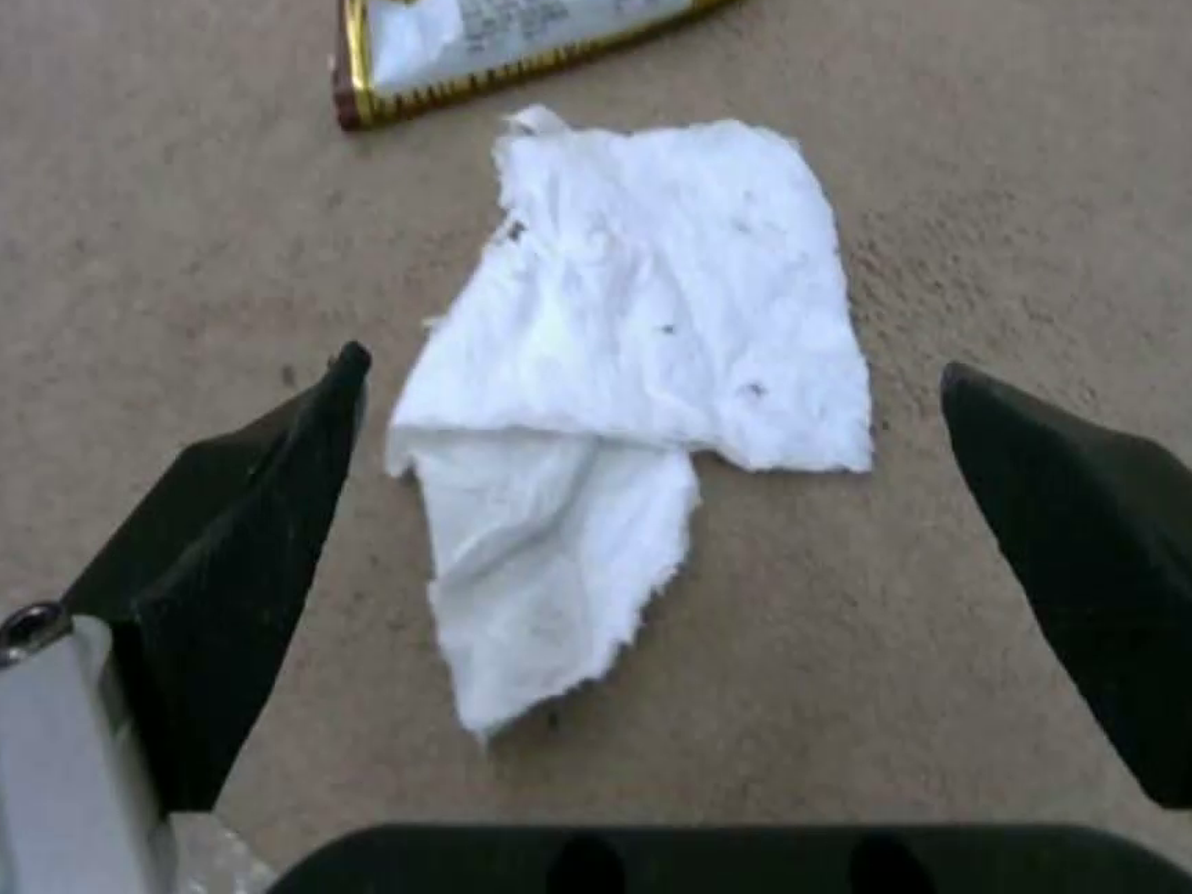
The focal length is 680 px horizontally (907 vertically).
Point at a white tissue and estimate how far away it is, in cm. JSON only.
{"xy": [634, 382], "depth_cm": 18.5}
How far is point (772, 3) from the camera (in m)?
0.279
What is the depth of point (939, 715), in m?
0.157
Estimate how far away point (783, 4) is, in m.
0.279
